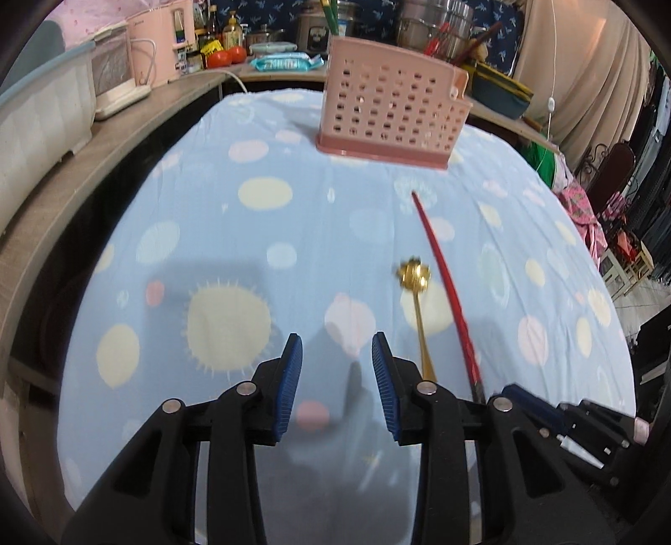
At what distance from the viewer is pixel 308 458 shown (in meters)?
0.119

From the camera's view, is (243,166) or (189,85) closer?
(243,166)

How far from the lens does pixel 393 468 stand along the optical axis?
119 millimetres

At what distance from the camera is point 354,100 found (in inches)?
9.41

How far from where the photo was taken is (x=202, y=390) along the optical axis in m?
0.132

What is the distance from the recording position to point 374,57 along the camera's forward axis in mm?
195

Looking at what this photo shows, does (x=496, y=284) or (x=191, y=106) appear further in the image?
(x=191, y=106)

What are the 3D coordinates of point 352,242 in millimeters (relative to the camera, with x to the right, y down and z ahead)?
(13, -25, 214)

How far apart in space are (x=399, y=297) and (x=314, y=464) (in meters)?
0.130

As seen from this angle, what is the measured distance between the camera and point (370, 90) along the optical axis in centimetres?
22.9

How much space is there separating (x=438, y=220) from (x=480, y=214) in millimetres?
71

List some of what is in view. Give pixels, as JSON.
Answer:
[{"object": "white bin", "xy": [37, 125]}, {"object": "wooden counter", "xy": [84, 167]}, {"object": "pink kettle", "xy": [154, 45]}]

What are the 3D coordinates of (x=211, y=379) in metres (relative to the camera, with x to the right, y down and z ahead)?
(-0.077, 0.067, 0.137)

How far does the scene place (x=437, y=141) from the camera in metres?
0.285

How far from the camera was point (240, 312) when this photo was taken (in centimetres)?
16.6

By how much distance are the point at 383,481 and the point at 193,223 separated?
9.70 inches

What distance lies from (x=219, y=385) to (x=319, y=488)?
3.40 inches

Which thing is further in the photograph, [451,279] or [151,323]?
[451,279]
